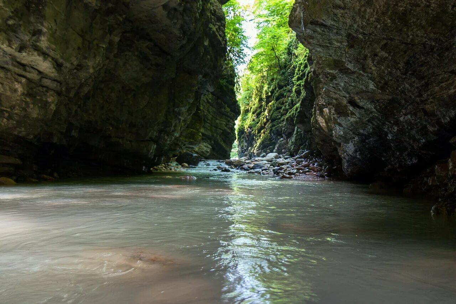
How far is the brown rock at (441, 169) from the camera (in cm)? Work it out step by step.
Edge pixels: (434, 168), (450, 168)
Physical size ≈ 20.8 cm
Size in the image = 450 - 434 = 16 px
Focal length ≈ 310 px
Distance = focal length × physical size / size in the image = 310 × 20.8 / 16 = 403.0 cm
